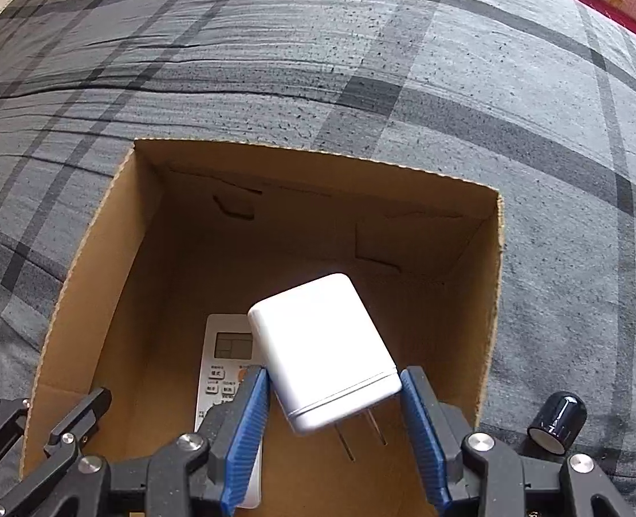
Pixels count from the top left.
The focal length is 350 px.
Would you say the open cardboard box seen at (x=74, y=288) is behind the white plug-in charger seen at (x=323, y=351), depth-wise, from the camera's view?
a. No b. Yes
b
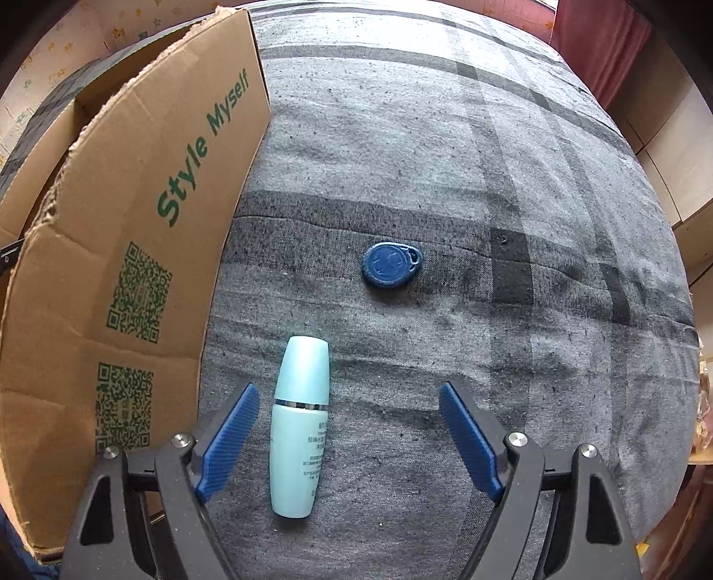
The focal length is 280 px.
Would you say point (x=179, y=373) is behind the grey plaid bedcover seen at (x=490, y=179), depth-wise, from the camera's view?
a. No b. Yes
a
